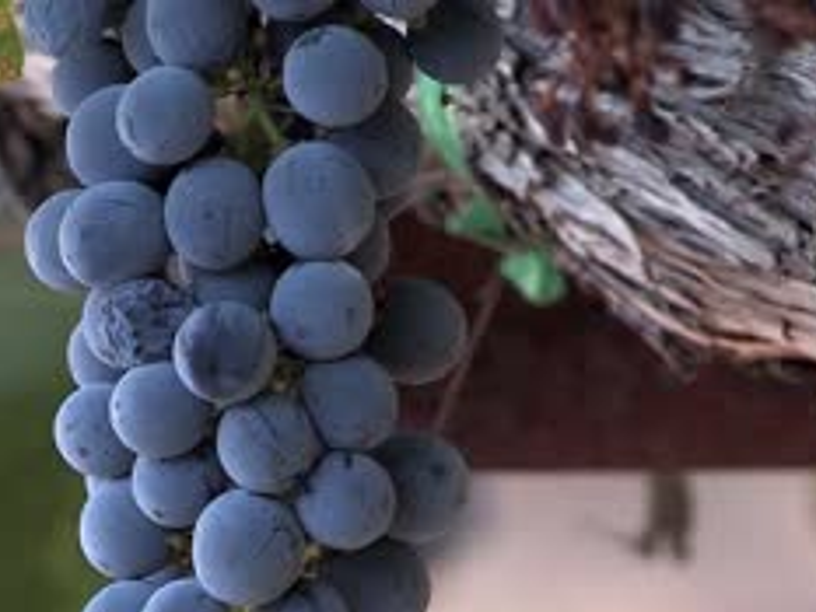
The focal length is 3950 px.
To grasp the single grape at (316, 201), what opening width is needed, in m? Roughly 0.013 m.
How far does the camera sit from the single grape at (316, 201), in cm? Roughly 41.7 cm from the viewpoint.
